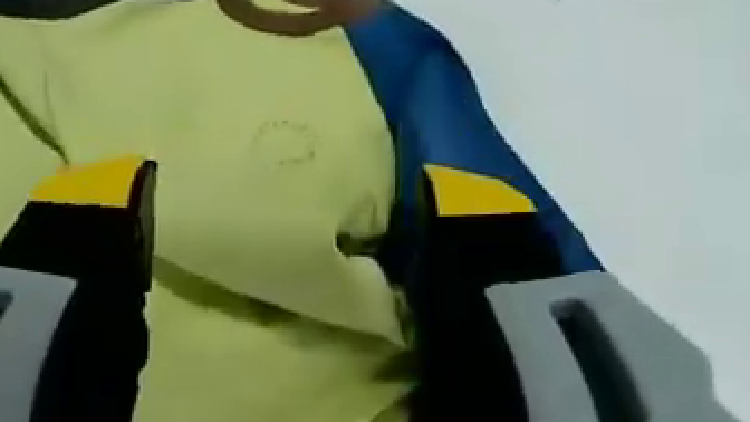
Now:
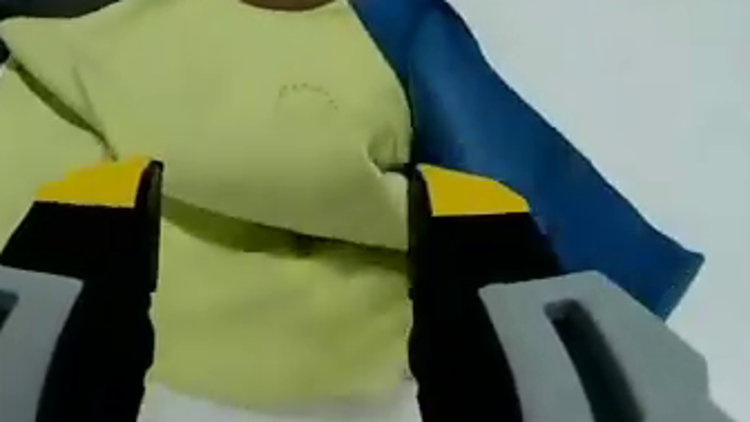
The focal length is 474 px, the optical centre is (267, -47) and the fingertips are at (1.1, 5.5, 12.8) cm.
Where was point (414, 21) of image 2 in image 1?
[411, 59]
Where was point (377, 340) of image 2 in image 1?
[333, 417]
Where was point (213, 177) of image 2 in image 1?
[176, 220]
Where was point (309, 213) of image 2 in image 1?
[272, 278]
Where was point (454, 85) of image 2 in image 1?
[446, 136]
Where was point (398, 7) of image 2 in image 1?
[396, 42]
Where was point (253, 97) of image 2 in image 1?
[230, 130]
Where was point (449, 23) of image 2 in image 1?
[449, 65]
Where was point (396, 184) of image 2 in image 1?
[363, 265]
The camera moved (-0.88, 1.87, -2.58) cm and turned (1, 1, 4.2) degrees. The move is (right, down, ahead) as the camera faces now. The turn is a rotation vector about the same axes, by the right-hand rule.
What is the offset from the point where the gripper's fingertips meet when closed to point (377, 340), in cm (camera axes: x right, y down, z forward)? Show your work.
In image 1: (333, 417)
Lens distortion: too large to triangulate
Depth ≈ 13.1 cm
Right of the camera ≈ 4.2 cm
Down from the camera ≈ 14.6 cm
From the fingertips = (right, down, depth) − fingertips = (4.2, 14.6, 13.1) − (1.1, 5.5, 12.8) = (3.1, 9.1, 0.3) cm
Between the fingers? no
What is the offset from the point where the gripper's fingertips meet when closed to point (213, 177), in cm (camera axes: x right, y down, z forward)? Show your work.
In image 1: (176, 220)
Lens distortion: too large to triangulate
Depth ≈ 18.2 cm
Right of the camera ≈ -2.3 cm
Down from the camera ≈ 9.4 cm
From the fingertips = (right, down, depth) − fingertips = (-2.3, 9.4, 18.2) − (1.1, 5.5, 12.8) = (-3.4, 3.9, 5.4) cm
Between the fingers? no
